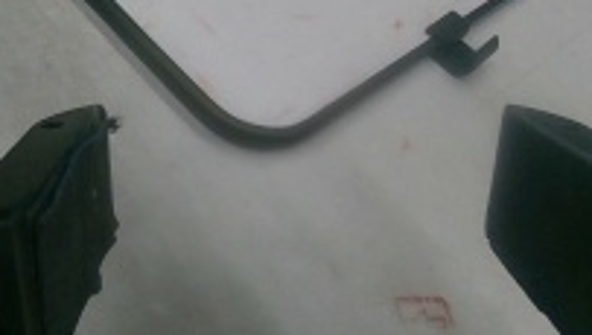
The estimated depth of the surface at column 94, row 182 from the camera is 9 cm.
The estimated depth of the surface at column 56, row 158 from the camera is 8 cm.
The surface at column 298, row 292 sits 14 cm from the camera.
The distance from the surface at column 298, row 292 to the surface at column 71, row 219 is 7 cm.
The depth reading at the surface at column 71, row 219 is 8 cm.
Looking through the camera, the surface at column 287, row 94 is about 16 cm away.
